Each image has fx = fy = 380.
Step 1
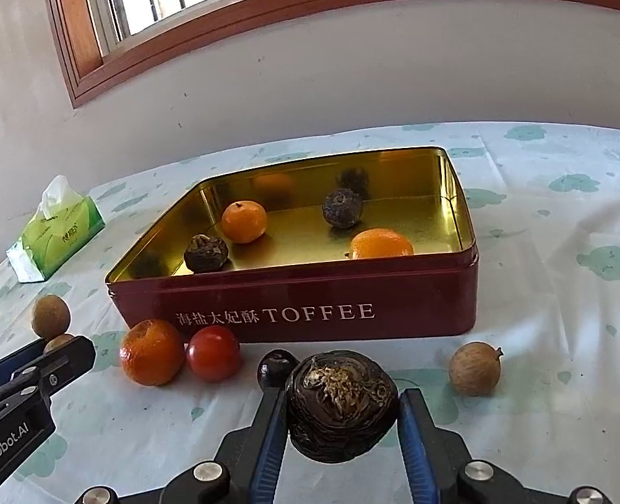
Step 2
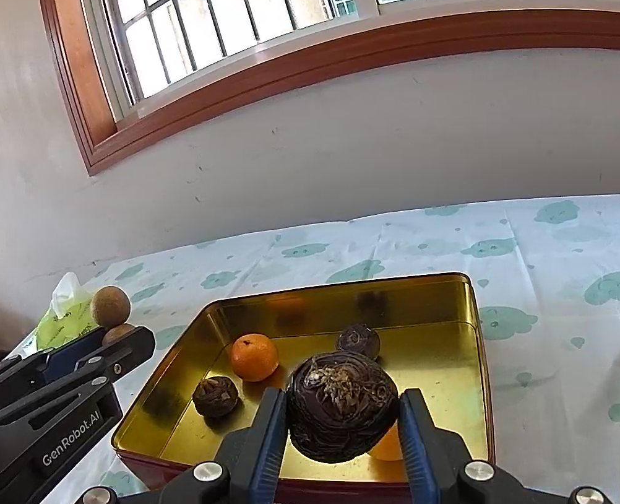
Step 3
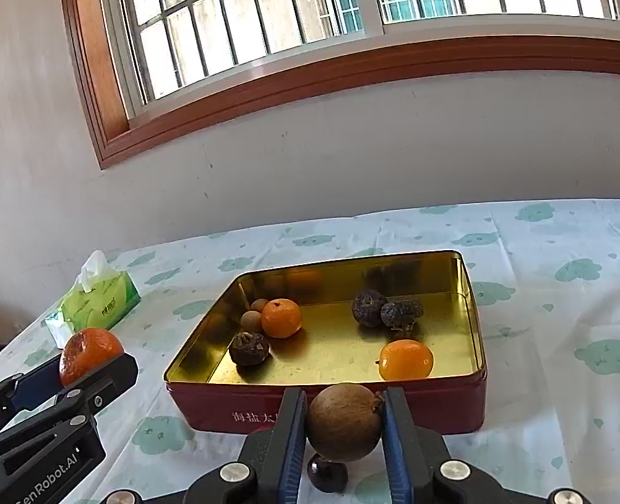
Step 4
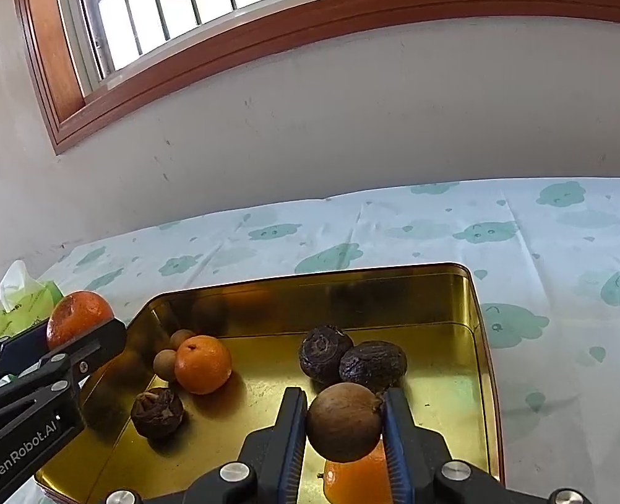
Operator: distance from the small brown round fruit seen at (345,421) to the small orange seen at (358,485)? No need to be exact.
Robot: 6 cm
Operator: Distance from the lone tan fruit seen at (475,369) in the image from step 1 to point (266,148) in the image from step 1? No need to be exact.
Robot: 54 cm
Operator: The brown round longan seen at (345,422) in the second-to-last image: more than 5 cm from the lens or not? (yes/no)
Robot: Yes
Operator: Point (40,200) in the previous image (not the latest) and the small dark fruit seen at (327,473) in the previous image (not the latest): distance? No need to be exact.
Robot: 141 cm
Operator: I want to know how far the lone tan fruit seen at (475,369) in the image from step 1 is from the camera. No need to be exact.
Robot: 15 cm
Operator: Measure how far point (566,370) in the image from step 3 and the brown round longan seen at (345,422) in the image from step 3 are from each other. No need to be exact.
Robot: 23 cm
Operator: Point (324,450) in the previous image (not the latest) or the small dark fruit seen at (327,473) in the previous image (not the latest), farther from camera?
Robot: The small dark fruit seen at (327,473) in the previous image (not the latest)
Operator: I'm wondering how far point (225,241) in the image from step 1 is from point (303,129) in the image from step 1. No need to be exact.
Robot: 46 cm
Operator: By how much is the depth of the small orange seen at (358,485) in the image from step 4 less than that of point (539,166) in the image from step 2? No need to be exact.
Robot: 41 cm
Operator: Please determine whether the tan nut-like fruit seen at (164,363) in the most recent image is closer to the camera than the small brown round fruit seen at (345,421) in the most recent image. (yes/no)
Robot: No
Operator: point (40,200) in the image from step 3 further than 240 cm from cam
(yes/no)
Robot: No
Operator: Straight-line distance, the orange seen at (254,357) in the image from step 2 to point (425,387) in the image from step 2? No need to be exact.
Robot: 14 cm
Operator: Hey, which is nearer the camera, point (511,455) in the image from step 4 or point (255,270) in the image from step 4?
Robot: Point (511,455) in the image from step 4
